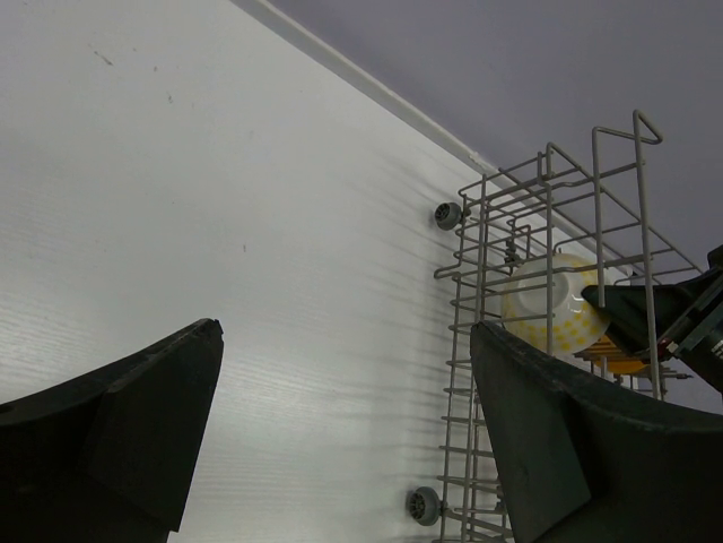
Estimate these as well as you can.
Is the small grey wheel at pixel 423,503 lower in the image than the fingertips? Yes
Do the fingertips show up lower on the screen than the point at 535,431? No
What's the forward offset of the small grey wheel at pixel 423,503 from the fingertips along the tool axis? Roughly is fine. 2cm
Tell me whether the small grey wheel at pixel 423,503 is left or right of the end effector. Right
